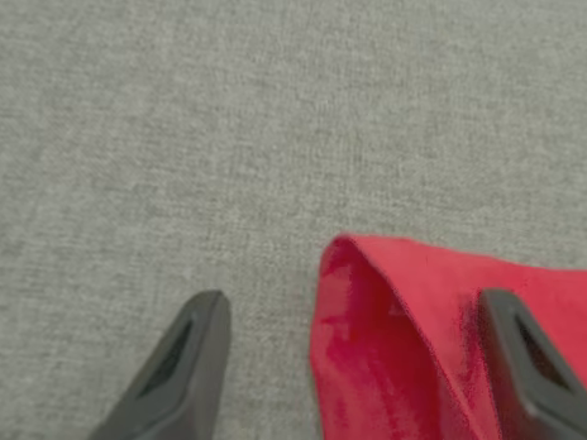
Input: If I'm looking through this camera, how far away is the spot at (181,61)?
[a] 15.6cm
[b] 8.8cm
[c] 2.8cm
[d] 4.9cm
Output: [a] 15.6cm
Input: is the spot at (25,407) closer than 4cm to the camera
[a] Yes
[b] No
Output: [b] No
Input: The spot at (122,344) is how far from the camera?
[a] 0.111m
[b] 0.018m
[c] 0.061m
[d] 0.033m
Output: [a] 0.111m
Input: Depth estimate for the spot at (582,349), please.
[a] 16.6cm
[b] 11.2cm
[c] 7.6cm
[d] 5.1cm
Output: [b] 11.2cm
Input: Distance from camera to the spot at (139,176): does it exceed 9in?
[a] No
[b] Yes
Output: [a] No
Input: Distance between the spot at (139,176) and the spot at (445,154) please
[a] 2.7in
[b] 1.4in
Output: [a] 2.7in
